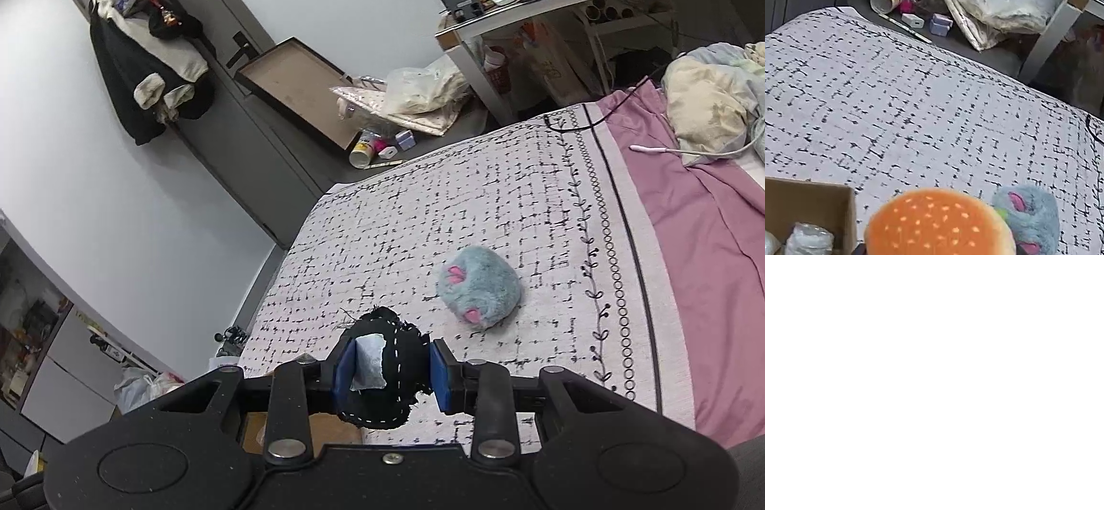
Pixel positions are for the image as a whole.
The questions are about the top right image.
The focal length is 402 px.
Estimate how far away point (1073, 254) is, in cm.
47.2
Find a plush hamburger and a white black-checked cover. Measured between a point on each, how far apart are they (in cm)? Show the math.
Plush hamburger: at (940, 251), depth ≈ 11.8 cm
White black-checked cover: at (838, 100), depth ≈ 57.8 cm
Gap across the image ≈ 19.0 cm
Depth gap = 57.8 − 11.8 = 46.0 cm
Distance = √(gap across the image² + depth gap²) = √(19.0² + 46.0²) = 49.8 cm
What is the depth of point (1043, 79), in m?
1.072
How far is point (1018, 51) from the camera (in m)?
1.014
